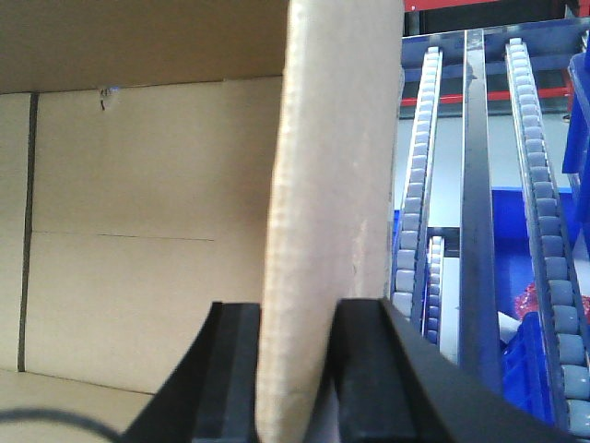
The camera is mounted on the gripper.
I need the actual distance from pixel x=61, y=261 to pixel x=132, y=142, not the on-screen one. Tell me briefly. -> About 12.3 centimetres, straight-line.
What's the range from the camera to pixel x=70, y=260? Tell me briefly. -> Looks like 39.9 centimetres.
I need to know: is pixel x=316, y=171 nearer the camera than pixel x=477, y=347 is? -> Yep
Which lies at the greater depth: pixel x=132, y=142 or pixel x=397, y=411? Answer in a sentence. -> The more distant is pixel x=132, y=142.
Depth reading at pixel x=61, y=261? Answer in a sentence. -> Its depth is about 40.2 centimetres.
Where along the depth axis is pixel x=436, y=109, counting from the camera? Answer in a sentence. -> It's about 83.3 centimetres away.
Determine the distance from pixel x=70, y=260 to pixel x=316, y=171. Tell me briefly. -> Around 37.4 centimetres.
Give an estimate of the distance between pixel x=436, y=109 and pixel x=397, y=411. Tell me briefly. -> roughly 82.2 centimetres
